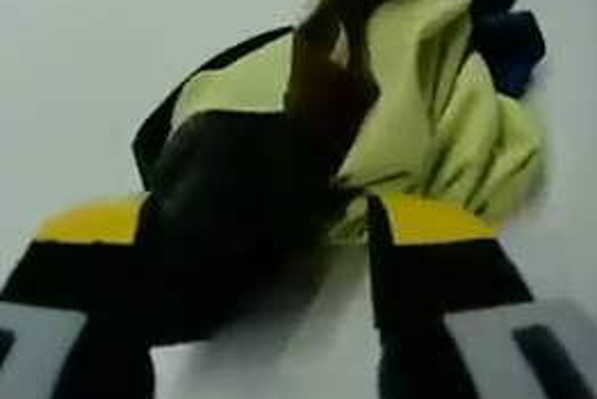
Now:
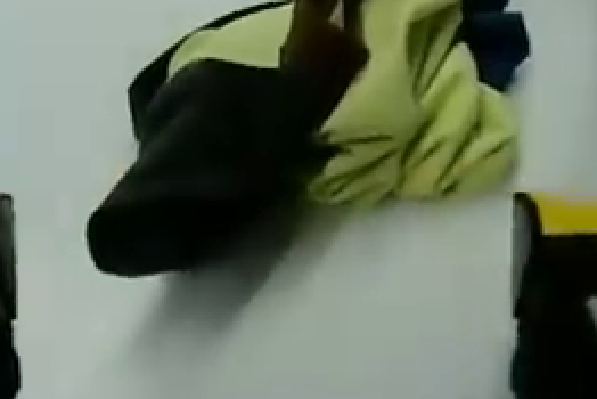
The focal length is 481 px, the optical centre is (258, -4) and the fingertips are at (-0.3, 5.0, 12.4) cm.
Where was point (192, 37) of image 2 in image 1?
[193, 80]
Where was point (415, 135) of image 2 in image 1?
[436, 164]
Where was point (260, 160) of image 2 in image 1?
[273, 213]
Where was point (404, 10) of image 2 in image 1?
[412, 28]
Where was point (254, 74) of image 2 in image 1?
[258, 120]
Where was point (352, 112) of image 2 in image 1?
[367, 153]
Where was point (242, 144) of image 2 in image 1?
[252, 199]
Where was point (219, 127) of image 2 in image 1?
[229, 187]
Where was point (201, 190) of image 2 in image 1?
[213, 254]
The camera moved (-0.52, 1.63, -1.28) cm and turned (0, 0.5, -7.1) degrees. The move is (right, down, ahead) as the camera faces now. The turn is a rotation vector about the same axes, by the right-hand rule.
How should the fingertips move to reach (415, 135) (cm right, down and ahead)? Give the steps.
In image 1: (436, 164)
Lens distortion: too large to triangulate
Depth: about 18.9 cm
Right of the camera: about 6.6 cm
Down from the camera: about 5.9 cm
From the fingertips = (right, down, depth) - fingertips = (6.6, 5.9, 18.9) - (-0.3, 5.0, 12.4) = (6.9, 0.9, 6.5) cm
If I closed now, would that point be between the fingertips? no
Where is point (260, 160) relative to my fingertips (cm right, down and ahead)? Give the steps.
In image 1: (273, 213)
Lens distortion: too large to triangulate
Depth: about 16.1 cm
Right of the camera: about 0.1 cm
Down from the camera: about 5.7 cm
From the fingertips = (right, down, depth) - fingertips = (0.1, 5.7, 16.1) - (-0.3, 5.0, 12.4) = (0.4, 0.7, 3.7) cm
If I closed now, would that point be between the fingertips? no
